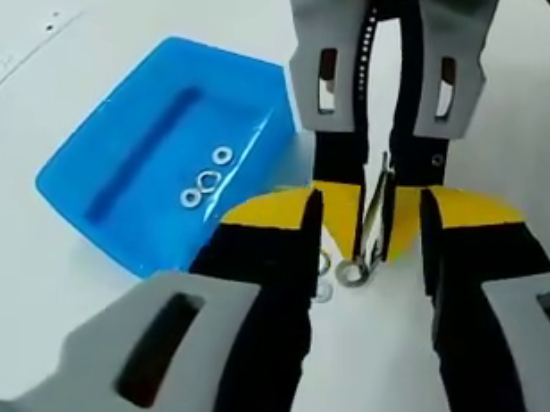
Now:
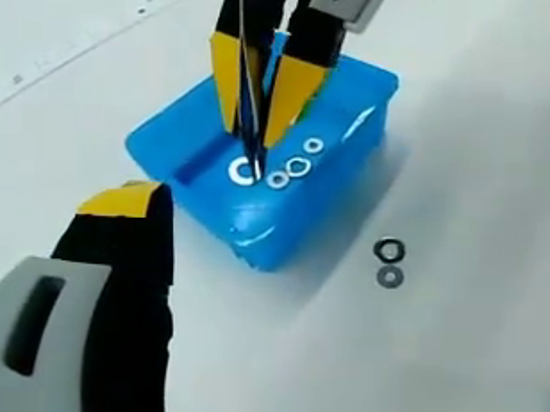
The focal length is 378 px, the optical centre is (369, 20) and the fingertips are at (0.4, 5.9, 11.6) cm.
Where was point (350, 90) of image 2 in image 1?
[253, 90]
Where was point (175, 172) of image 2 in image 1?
[89, 207]
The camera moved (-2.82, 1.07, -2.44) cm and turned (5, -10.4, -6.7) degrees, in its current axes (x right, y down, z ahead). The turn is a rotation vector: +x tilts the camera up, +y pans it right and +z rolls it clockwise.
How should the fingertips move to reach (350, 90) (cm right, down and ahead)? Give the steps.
Same point in image 1: (253, 90)
Lens distortion: too large to triangulate
Estimated depth: about 30.1 cm
Right of the camera = (x - centre x) * depth / focal length = (350 - 369) * 30.1 / 378 = -1.5 cm
Down from the camera = (y - centre y) * depth / focal length = (90 - 20) * 30.1 / 378 = 5.6 cm
Offset = (right, down, depth) - fingertips = (-1.5, 5.6, 30.1) - (0.4, 5.9, 11.6) = (-1.9, -0.3, 18.5) cm
Would closing now pinch that exact spot? no
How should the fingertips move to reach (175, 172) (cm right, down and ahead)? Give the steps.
Same point in image 1: (89, 207)
Lens distortion: too large to triangulate
Estimated depth: about 23.5 cm
Right of the camera: about -14.2 cm
Down from the camera: about 11.2 cm
Offset = (right, down, depth) - fingertips = (-14.2, 11.2, 23.5) - (0.4, 5.9, 11.6) = (-14.6, 5.3, 11.9) cm
Would closing now pinch that exact spot? no
